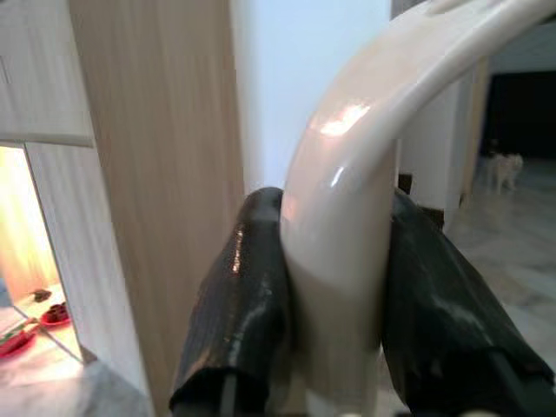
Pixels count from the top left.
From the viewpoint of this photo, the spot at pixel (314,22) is 84 cm away.
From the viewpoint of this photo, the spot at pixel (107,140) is 76 cm away.
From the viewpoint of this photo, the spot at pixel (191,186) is 95 cm away.
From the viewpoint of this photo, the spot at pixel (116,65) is 76 cm away.
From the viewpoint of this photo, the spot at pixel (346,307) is 6 cm away.
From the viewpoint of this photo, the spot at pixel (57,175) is 86 cm away.
